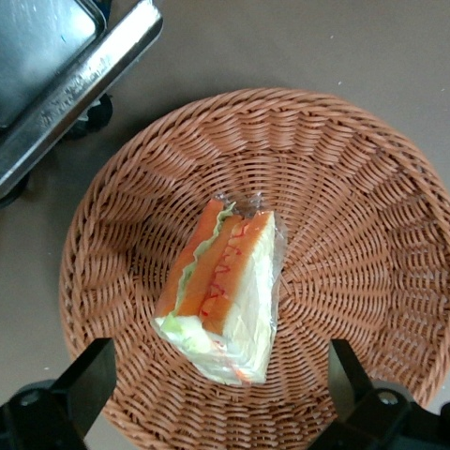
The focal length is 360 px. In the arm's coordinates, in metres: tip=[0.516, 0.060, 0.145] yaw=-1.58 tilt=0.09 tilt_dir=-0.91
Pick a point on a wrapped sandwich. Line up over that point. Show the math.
Wrapped sandwich: pixel (226, 291)
Going straight down, the gripper lands at: (224, 335)
Error right in the image ≈ 0.002 m
Error up in the image ≈ 0.017 m
Image right, in the arm's axes = (cos(yaw), sin(yaw)) = (cos(-1.58), sin(-1.58)) = (-0.009, -1.000)
Image up, in the arm's axes = (-sin(yaw), cos(yaw)) = (1.000, -0.009)
Move = error right × image right + error up × image up = 0.002 × (-0.009, -1.000) + 0.017 × (1.000, -0.009) = (0.017, -0.002) m
Goal = tip + move = (0.516, 0.060) + (0.017, -0.002) = (0.533, 0.058) m
Distance to move = √(0.017² + (-0.002)²) = 0.017 m
Lined up already (within 0.02 m)? 0.017 < 0.02, so yes
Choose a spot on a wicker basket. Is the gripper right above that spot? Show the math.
Wicker basket: pixel (390, 234)
Going straight down, the gripper lands at: (224, 335)
Error right in the image ≈ 0.137 m
Error up in the image ≈ 0.031 m
Image right, in the arm's axes = (cos(yaw), sin(yaw)) = (cos(-1.58), sin(-1.58)) = (-0.009, -1.000)
Image up, in the arm's axes = (-sin(yaw), cos(yaw)) = (1.000, -0.009)
Move = error right × image right + error up × image up = 0.137 × (-0.009, -1.000) + 0.031 × (1.000, -0.009) = (0.030, -0.137) m
Goal = tip + move = (0.516, 0.060) + (0.030, -0.137) = (0.546, -0.077) m
Distance to move = √(0.030² + (-0.137)²) = 0.140 m
Lined up (within 0.02 m)? 0.140 ≥ 0.02, so no
